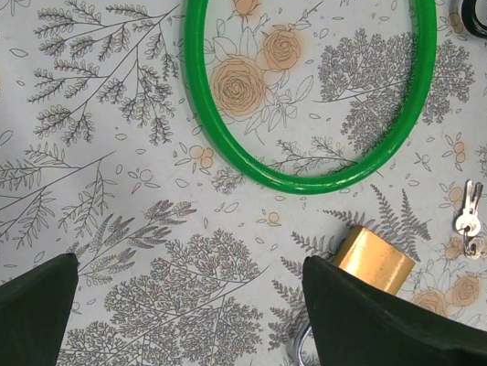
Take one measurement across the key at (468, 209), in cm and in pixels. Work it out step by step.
Actual span ≈ 4.5 cm
Edge pixels: (467, 236), (470, 181)
Apparent span = √((470 - 467)² + (236 - 181)²) = 55 px
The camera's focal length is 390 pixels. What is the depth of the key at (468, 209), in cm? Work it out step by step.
Distance = focal length × actual span / apparent span = 390 × 4.5 / 55 = 31.9 cm
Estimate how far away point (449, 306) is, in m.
0.323
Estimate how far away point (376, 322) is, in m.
0.090
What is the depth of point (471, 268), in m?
0.323
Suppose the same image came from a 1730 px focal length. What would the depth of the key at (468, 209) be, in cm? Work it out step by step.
Distance = focal length × actual span / apparent span = 1730 × 4.5 / 55 = 141.5 cm
